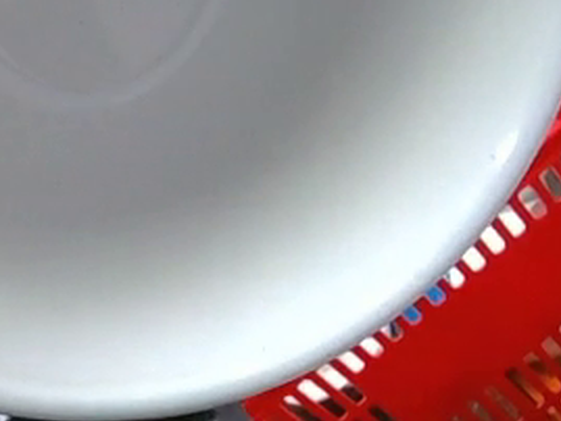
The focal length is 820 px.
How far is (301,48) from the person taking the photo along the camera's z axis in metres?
0.114

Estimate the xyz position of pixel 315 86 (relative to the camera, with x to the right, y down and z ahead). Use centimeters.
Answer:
(0.4, -1.6, 11.3)

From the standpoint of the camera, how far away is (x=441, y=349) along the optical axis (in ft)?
1.748

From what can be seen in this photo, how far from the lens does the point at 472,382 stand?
1.812ft

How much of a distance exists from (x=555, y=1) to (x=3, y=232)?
7.5 cm

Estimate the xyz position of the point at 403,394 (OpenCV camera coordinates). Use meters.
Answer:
(0.078, 0.119, 0.539)

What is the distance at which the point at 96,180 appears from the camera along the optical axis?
0.114m

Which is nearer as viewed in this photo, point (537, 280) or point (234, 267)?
point (234, 267)

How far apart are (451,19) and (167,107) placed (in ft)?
0.127

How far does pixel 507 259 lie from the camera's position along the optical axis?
0.522 metres

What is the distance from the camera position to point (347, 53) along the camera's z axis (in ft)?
0.368

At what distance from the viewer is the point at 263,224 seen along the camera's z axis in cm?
11.0

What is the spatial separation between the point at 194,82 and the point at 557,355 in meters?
0.511

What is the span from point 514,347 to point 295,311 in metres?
0.477

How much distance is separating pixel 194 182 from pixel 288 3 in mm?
27

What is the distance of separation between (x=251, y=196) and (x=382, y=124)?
0.063 feet

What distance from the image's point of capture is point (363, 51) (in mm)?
111

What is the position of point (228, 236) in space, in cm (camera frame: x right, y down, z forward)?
(-0.7, 0.4, 11.0)

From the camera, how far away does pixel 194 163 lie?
0.114m

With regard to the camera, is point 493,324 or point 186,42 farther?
point 493,324

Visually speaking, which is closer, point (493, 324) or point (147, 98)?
point (147, 98)
